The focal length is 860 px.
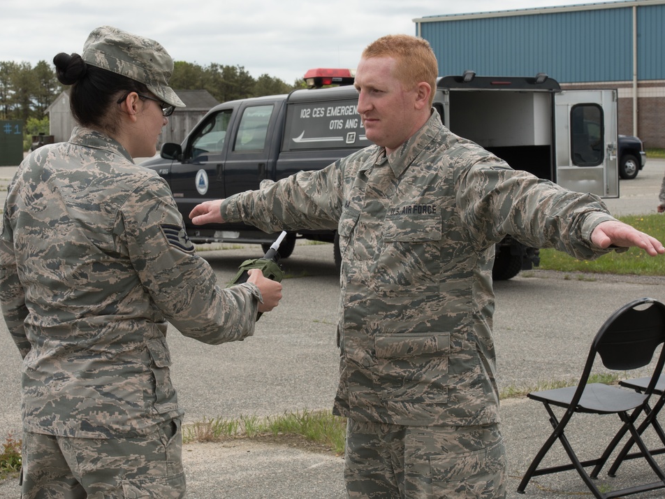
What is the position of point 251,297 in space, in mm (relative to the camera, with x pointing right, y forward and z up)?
(-252, 2679, -148)

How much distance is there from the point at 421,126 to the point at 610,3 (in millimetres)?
45730

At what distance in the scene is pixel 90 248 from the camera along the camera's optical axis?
2.33 m

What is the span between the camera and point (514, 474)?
172 inches

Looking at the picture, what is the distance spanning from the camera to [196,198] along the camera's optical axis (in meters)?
11.4

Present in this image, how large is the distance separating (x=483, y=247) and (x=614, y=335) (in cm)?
141

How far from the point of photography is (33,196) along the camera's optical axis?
7.89 feet

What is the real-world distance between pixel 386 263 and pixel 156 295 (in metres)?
0.75

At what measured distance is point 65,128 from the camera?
58723 millimetres

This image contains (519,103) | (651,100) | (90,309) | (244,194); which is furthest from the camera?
(651,100)

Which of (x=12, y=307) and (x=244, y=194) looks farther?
(x=244, y=194)

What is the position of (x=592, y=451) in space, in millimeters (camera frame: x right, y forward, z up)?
(1411, 4678, -1093)

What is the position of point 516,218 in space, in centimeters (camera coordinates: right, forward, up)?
(52, 242, 9)

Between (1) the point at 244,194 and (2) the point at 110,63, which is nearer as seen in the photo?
(2) the point at 110,63

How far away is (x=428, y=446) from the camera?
2.69 metres

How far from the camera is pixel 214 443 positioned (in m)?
4.81

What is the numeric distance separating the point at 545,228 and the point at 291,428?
2.90 metres

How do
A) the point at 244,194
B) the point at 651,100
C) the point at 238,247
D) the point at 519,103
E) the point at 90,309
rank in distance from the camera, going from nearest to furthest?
the point at 90,309 → the point at 244,194 → the point at 519,103 → the point at 238,247 → the point at 651,100

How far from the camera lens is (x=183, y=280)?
2392mm

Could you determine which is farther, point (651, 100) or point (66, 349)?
point (651, 100)

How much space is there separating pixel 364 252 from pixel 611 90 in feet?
32.0

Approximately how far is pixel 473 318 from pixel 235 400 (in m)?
3.29

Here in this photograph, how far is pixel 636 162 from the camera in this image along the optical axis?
27.7 metres
